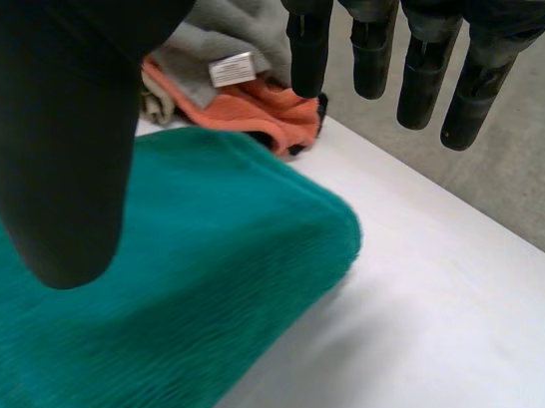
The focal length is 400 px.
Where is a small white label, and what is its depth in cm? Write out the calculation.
Pixel: (233, 70)
Opposite edges: (211, 74), (253, 65)
Size in pixels = √((253 - 211)² + (74 - 65)²) = 43 px
Real size ≈ 4.7 cm
Depth = focal length × real size / size in pixels = 400 × 4.7 / 43 = 43.7 cm
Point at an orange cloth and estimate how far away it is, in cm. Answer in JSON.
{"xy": [255, 105], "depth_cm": 47.3}
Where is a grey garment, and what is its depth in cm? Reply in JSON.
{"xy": [222, 29], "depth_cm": 41.7}
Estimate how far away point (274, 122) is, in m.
0.431
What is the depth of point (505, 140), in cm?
58.6
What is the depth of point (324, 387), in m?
0.211
